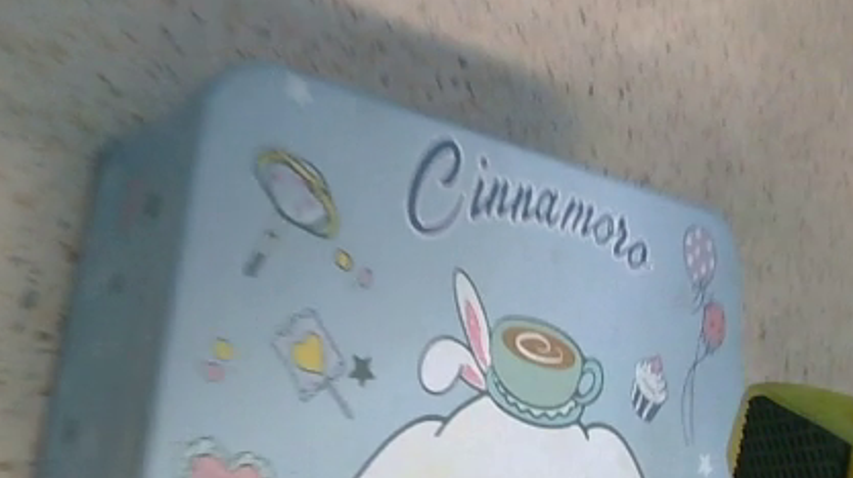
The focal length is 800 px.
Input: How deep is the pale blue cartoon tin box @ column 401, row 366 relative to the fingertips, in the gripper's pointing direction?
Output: about 5.5 cm
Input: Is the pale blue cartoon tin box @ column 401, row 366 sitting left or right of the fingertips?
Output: right
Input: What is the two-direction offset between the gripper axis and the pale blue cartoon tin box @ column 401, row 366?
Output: right: 1.4 cm, down: 4.3 cm
